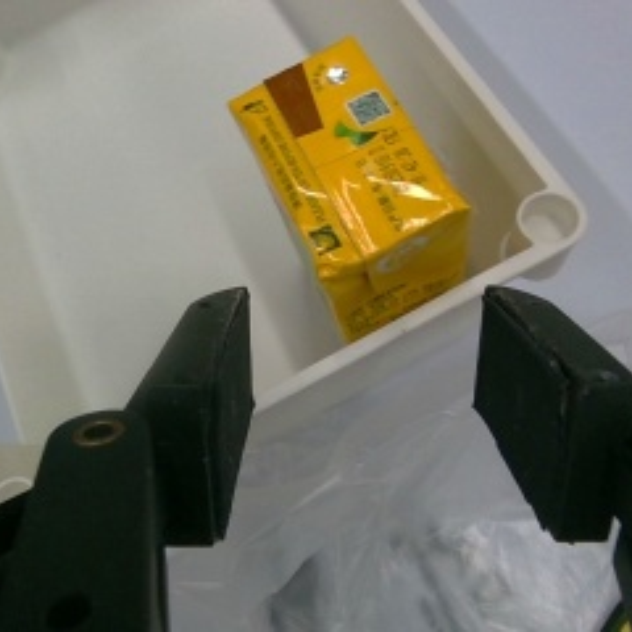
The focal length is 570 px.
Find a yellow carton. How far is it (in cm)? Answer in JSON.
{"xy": [375, 209], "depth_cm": 13.9}
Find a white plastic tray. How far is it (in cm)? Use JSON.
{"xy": [111, 198], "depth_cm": 28.5}
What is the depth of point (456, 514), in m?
0.21
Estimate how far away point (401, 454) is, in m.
0.21
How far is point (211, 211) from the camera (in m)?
0.27
